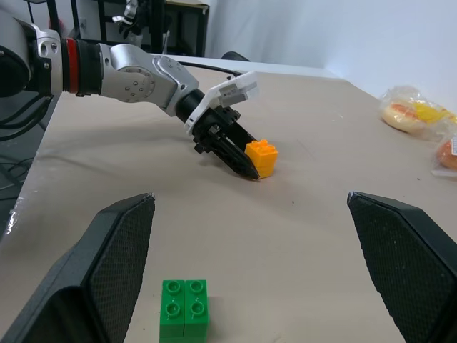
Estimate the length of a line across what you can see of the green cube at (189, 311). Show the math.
Physical size ≈ 3.1 cm
Edges: (161, 311), (208, 311)
Size in pixels = 208 − 161 = 47 px
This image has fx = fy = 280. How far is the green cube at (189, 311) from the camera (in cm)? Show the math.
Distance = focal length × physical size / size in pixels = 280 × 3.1 / 47 = 18.5 cm
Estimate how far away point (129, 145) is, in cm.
37.3
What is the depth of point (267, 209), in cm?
31.9
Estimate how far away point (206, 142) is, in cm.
35.9
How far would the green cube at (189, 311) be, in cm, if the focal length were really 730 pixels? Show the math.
Distance = focal length × physical size / size in pixels = 730 × 3.1 / 47 = 48.1 cm
